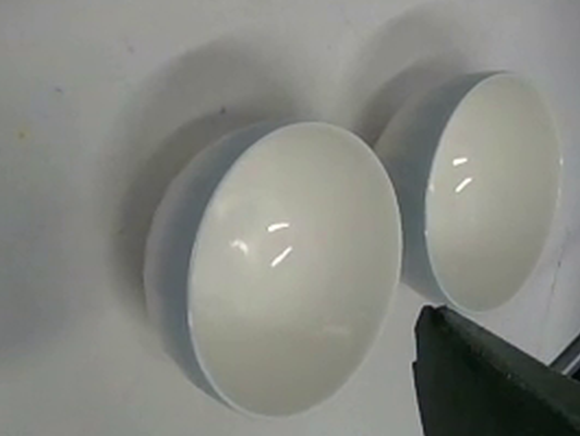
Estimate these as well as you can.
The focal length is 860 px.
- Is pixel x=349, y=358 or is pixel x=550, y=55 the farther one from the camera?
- Pixel x=550, y=55
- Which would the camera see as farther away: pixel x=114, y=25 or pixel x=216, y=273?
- Pixel x=216, y=273
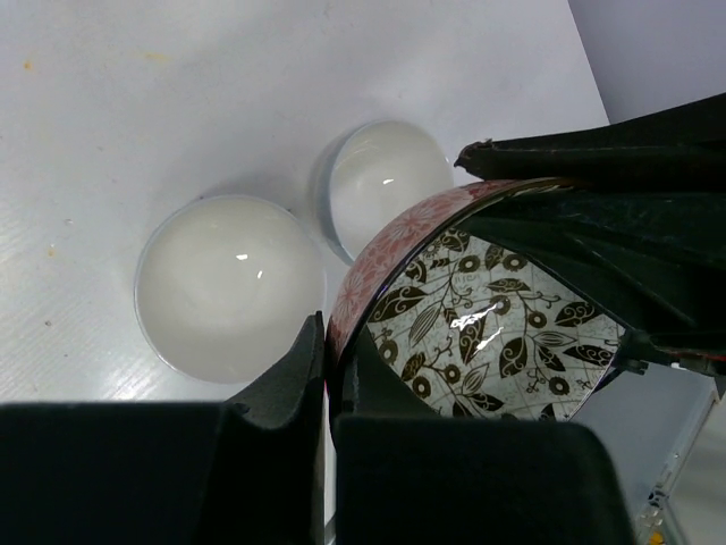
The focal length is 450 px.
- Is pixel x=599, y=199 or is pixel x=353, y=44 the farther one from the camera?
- Pixel x=353, y=44
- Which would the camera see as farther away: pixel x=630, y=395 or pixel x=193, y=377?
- Pixel x=630, y=395
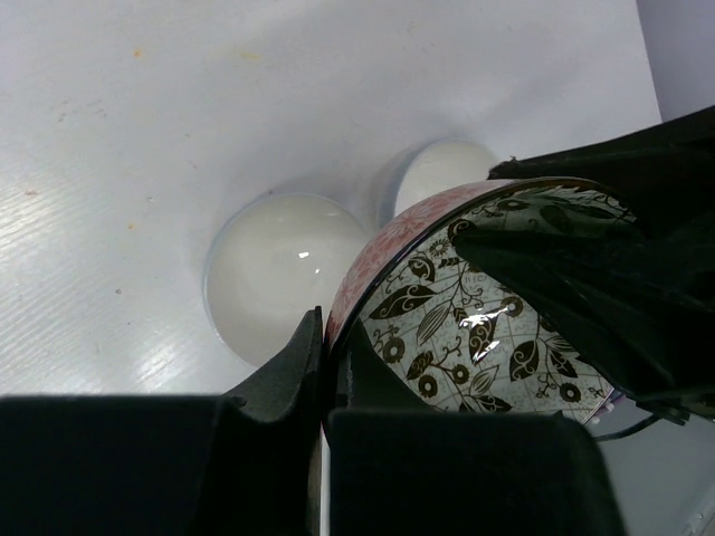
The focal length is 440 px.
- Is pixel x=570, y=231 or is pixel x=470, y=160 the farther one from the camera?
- Pixel x=470, y=160
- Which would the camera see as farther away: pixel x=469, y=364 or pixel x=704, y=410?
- Pixel x=469, y=364
